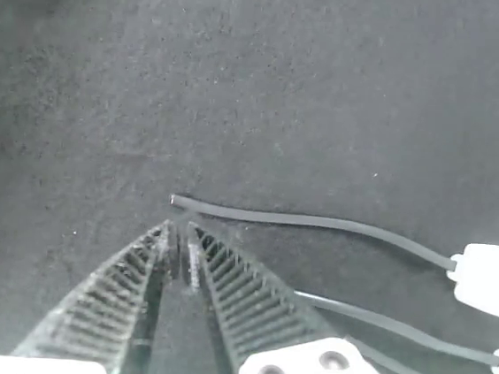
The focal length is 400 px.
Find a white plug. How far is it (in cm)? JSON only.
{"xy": [476, 273], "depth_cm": 18.4}
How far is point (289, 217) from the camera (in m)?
0.18
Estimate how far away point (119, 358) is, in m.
0.08
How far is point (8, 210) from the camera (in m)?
0.17
